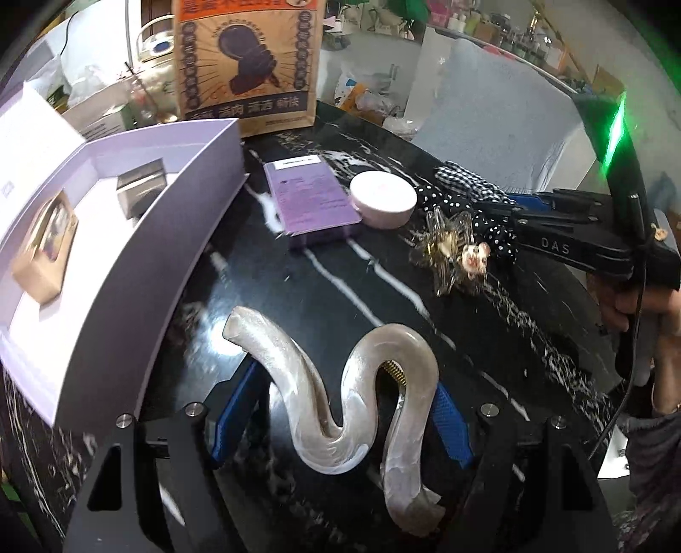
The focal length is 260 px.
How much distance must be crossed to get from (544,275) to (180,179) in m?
0.292

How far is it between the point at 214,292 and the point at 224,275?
1.4cm

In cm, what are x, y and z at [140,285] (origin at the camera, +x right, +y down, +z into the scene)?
(-9.8, -0.1, 10.1)

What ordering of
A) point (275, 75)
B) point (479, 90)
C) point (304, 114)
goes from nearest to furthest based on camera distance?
point (275, 75), point (304, 114), point (479, 90)

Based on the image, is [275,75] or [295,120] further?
[295,120]

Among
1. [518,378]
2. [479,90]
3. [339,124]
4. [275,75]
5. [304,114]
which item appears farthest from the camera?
[479,90]

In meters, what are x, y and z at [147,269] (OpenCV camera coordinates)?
(-0.096, -0.009, 0.105)

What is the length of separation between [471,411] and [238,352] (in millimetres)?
112

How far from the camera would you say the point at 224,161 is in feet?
0.522

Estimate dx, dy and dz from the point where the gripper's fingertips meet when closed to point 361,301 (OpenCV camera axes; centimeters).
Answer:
(1.3, -2.7, 2.2)

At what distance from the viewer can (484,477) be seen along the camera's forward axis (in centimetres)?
4.5

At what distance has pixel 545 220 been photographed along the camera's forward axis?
0.124 m

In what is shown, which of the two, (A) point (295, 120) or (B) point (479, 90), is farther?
(B) point (479, 90)

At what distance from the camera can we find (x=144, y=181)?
146mm

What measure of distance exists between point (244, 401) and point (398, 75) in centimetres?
229.1

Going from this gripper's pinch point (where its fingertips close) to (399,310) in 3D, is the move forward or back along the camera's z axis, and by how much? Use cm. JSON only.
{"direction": "forward", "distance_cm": 2.2}

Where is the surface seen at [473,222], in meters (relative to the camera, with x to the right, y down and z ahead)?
(0.103, -0.050, 0.177)

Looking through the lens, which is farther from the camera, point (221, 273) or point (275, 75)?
point (275, 75)

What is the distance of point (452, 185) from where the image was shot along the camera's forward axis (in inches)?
8.08

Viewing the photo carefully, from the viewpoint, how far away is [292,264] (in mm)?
162

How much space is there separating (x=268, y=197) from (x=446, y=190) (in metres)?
0.160

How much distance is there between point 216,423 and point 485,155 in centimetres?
79.8

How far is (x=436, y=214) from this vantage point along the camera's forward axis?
0.164 meters

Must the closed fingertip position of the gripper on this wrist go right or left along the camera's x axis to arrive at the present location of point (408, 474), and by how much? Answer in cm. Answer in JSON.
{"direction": "right", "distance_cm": 2.6}

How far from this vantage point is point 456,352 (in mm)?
141

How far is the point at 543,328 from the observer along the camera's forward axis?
15.6 cm

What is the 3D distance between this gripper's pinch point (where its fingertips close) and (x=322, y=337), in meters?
0.014
